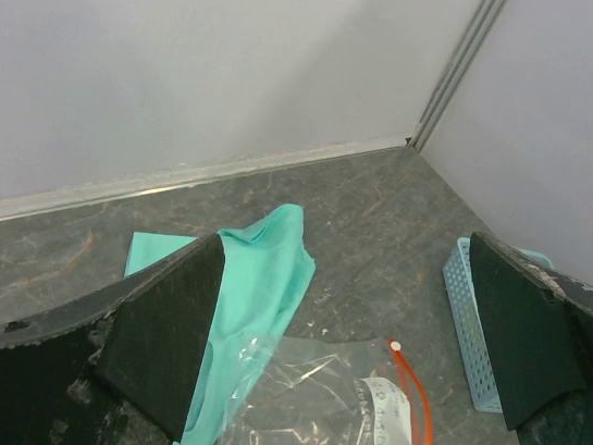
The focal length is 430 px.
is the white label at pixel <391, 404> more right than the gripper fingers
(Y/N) Y
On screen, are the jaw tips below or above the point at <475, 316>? above
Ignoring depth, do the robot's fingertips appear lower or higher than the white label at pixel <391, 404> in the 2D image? higher
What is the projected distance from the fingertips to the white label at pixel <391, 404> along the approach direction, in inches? 1.5 in
